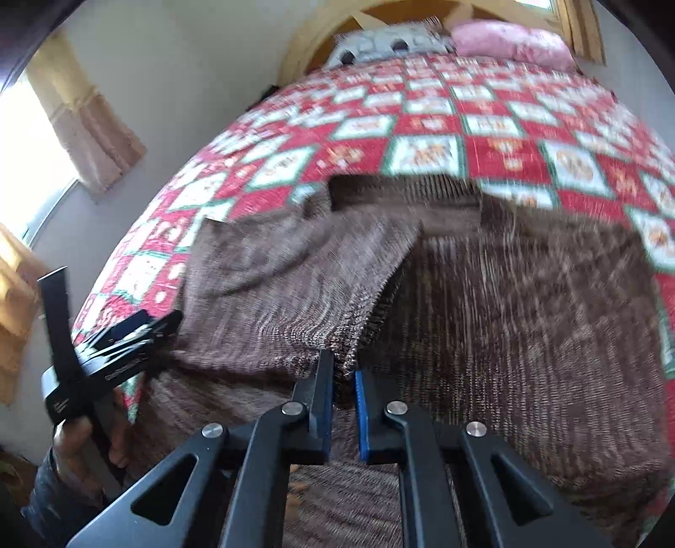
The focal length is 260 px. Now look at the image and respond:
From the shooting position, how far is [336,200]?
0.741 feet

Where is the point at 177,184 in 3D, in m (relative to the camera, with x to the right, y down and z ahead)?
(-0.402, -0.263, 0.512)

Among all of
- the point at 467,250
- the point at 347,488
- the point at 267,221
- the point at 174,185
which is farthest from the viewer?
the point at 174,185

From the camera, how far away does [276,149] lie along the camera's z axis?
0.377 meters

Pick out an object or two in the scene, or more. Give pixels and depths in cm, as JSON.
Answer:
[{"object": "quilt", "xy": [498, 160], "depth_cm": 21.0}]

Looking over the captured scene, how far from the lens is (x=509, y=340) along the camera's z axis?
0.115 m

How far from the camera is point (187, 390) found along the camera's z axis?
0.558 ft

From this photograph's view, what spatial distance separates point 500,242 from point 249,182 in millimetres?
323

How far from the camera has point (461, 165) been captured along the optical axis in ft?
0.727

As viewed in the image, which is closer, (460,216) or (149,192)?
(460,216)

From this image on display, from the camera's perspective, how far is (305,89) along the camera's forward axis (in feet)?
2.395

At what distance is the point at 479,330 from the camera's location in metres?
0.125

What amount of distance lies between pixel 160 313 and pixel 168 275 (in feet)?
0.202

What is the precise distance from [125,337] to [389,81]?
0.756 m

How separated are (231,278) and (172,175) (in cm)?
152.8

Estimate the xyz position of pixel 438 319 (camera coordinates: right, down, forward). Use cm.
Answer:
(5.5, 1.6, 13.7)

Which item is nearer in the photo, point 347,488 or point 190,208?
point 347,488

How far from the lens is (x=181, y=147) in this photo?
1.218 metres
